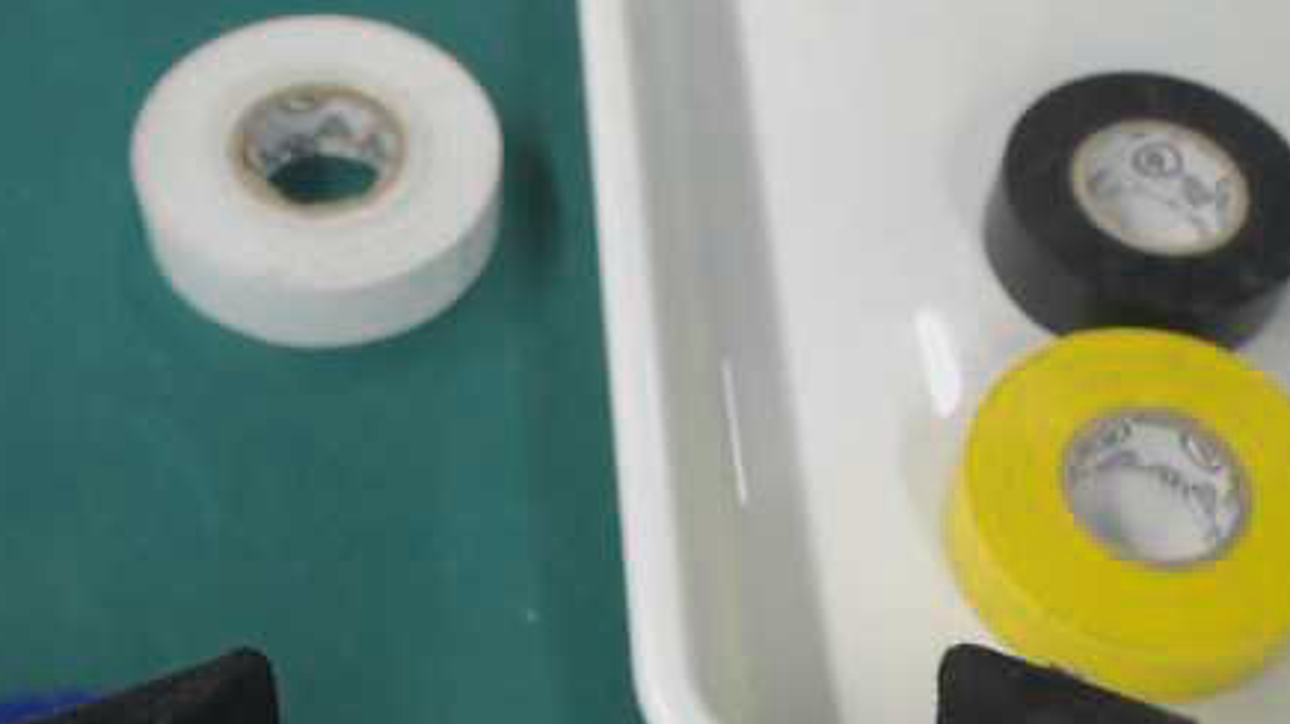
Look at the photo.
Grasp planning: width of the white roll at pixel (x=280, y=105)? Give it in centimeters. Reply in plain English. A gripper closing on the white roll at pixel (x=280, y=105) needs an opening of about 7.4 cm.
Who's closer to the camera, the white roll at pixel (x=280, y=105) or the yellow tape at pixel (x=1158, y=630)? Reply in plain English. Of the two, the white roll at pixel (x=280, y=105) and the yellow tape at pixel (x=1158, y=630), the one nearest the camera is the yellow tape.
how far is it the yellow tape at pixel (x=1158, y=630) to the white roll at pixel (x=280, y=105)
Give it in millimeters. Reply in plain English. The estimated distance from the white roll at pixel (x=280, y=105) to the yellow tape at pixel (x=1158, y=630) is 212 mm.
